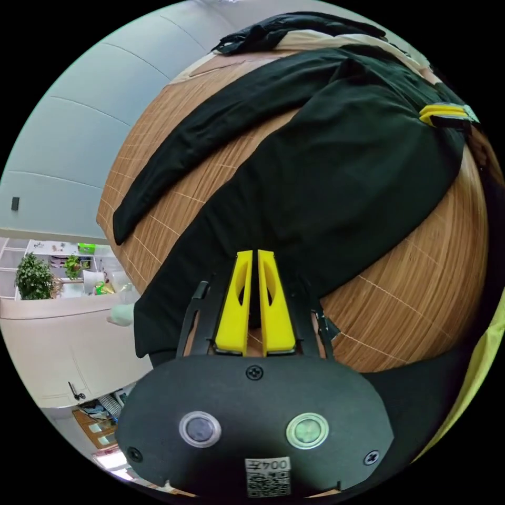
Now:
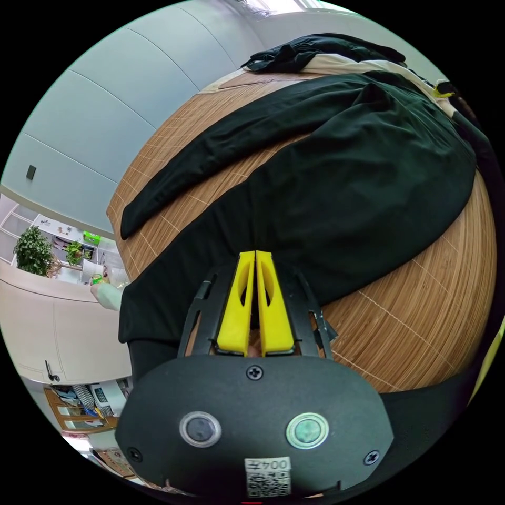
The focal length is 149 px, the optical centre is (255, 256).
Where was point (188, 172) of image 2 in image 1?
[169, 169]
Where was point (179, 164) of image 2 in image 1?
[159, 162]
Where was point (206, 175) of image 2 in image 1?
[188, 169]
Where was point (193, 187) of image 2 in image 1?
[176, 183]
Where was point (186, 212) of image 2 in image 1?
[174, 208]
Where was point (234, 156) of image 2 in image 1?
[213, 146]
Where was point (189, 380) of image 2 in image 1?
on the gripper
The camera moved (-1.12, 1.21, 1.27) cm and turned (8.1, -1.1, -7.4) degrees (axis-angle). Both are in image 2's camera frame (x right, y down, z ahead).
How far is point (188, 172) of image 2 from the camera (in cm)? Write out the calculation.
In image 1: (169, 169)
Lens distortion: too large to triangulate
Depth by eye ≈ 30.2 cm
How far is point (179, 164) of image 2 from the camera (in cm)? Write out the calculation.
In image 1: (159, 162)
Lens distortion: too large to triangulate
Depth by eye ≈ 32.8 cm
